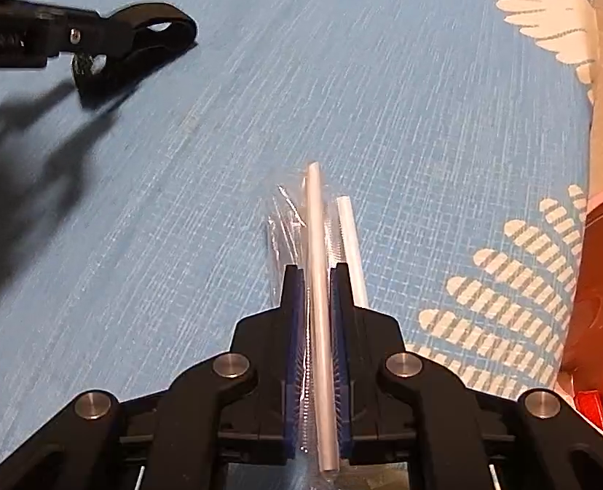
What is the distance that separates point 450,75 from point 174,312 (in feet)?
0.540

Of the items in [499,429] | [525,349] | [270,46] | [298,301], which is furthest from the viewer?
[270,46]

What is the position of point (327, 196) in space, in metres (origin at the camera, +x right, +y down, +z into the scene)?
(0.010, -0.019, 0.173)

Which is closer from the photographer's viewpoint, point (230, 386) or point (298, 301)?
point (230, 386)

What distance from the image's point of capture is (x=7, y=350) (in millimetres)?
149

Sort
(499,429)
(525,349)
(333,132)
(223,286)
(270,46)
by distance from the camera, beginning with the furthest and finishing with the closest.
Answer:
(270,46)
(333,132)
(223,286)
(525,349)
(499,429)

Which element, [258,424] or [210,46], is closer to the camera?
[258,424]

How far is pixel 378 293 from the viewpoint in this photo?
0.153m

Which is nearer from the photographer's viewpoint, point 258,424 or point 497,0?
point 258,424

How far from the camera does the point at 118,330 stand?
15.4cm

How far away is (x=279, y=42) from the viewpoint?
0.219 meters

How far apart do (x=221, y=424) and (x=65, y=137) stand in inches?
7.36

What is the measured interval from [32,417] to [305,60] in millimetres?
204

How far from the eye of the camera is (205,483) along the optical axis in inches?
2.11

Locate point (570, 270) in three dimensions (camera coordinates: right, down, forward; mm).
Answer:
(99, 13, 144)

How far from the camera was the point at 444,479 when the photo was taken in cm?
5.3

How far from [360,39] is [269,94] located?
2.39 inches

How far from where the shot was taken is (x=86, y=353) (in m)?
0.149

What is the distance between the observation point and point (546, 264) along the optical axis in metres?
0.147

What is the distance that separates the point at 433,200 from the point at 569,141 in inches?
2.92

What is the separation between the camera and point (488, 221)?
0.159 m

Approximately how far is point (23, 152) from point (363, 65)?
0.597 ft

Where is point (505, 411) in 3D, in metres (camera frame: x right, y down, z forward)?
(0.036, 0.031, 0.071)
